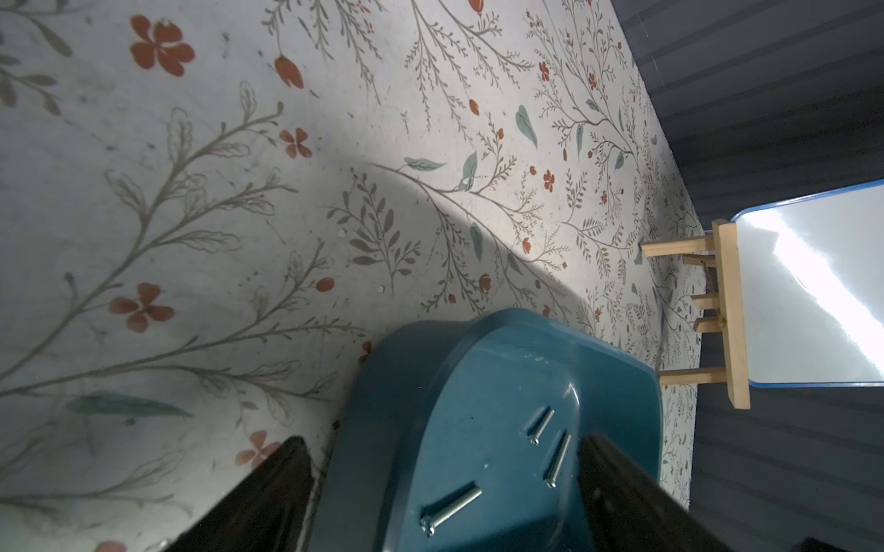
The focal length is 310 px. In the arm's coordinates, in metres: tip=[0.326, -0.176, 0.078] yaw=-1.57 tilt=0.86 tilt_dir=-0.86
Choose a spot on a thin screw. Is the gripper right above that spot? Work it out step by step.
Thin screw: pixel (431, 522)
Where the gripper would land: (353, 400)
Offset right in the image ≈ 0.041 m
Offset up in the image ≈ -0.066 m
Image right, in the arm's axes = (cos(yaw), sin(yaw)) = (cos(-1.57), sin(-1.57)) = (0.001, -1.000)
Image up, in the arm's axes = (-sin(yaw), cos(yaw)) = (1.000, 0.001)
Move = offset right × image right + offset up × image up = 0.041 × (0.001, -1.000) + (-0.066) × (1.000, 0.001) = (-0.066, -0.041) m
Goal = tip + move = (0.326, -0.176) + (-0.066, -0.041) = (0.260, -0.217) m
Length of the move = √((-0.066)² + (-0.041)²) = 0.078 m
Lined up (within 0.02 m)? 0.078 ≥ 0.02, so no
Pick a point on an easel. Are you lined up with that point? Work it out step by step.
Easel: pixel (719, 242)
Where the gripper would land: (353, 400)
Offset right in the image ≈ 0.373 m
Offset up in the image ≈ 0.094 m
Image right, in the arm's axes = (cos(yaw), sin(yaw)) = (cos(-1.57), sin(-1.57)) = (0.001, -1.000)
Image up, in the arm's axes = (-sin(yaw), cos(yaw)) = (1.000, 0.001)
Move = offset right × image right + offset up × image up = 0.373 × (0.001, -1.000) + 0.094 × (1.000, 0.001) = (0.094, -0.373) m
Goal = tip + move = (0.326, -0.176) + (0.094, -0.373) = (0.420, -0.549) m
Length of the move = √(0.094² + (-0.373)²) = 0.385 m
Lined up (within 0.02 m)? 0.385 ≥ 0.02, so no
